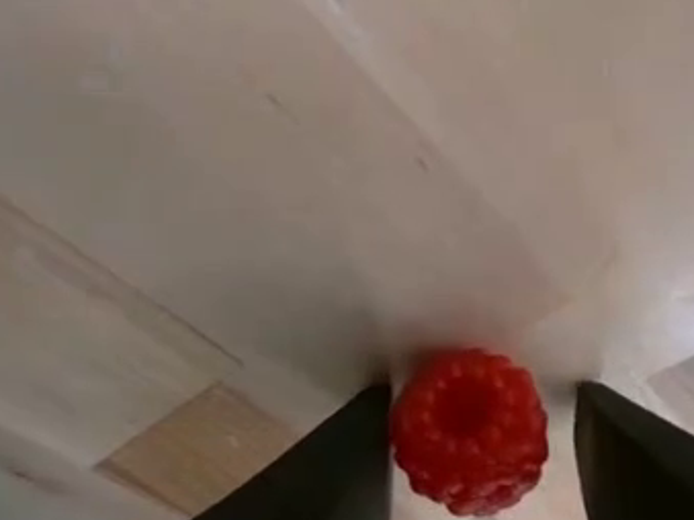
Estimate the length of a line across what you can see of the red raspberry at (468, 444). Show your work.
Real span ≈ 2.6 cm
Edge pixels: (468, 349), (468, 516)
Span in pixels = 516 - 349 = 167 px
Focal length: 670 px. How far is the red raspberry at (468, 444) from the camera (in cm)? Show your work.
Distance = focal length × real span / span in pixels = 670 × 2.6 / 167 = 10.4 cm
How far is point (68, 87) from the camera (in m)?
0.074
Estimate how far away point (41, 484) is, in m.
0.123
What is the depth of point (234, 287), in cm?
9.3
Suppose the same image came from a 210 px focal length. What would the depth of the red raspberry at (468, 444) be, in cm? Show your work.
Distance = focal length × real span / span in pixels = 210 × 2.6 / 167 = 3.3 cm
